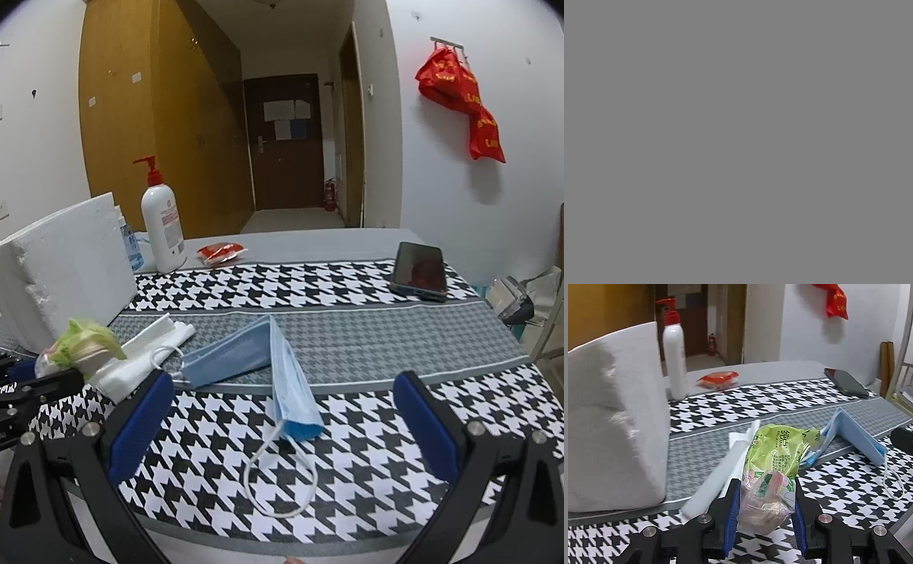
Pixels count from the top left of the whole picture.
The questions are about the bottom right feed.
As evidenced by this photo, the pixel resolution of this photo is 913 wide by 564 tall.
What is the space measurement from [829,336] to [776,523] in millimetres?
1671

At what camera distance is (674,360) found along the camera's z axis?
0.309 meters

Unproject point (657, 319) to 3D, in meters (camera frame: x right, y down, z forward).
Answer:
(-1.669, -2.041, 2.950)

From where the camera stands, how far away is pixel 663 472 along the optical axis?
0.184 metres

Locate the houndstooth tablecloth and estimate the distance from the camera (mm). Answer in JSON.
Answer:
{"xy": [838, 497], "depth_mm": 167}

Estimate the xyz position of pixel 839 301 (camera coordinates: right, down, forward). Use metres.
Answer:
(0.740, -1.000, 1.074)

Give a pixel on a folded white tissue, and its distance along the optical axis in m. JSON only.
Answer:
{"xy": [718, 470], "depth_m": 0.193}

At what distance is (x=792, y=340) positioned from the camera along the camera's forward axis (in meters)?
1.295

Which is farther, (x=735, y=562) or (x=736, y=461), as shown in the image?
(x=736, y=461)

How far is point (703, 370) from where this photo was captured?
1.618 feet

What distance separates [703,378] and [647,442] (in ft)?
0.894

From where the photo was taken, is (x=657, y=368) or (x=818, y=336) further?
(x=818, y=336)

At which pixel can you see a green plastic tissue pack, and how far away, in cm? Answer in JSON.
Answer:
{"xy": [773, 455], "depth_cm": 11.0}

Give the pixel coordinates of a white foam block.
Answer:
(597, 422)

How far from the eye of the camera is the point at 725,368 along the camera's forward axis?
0.507 m

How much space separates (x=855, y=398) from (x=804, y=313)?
3.818 ft

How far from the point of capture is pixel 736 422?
0.940 feet

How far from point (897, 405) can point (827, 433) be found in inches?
51.67

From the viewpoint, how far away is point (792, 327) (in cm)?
123.0

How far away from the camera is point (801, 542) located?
65mm
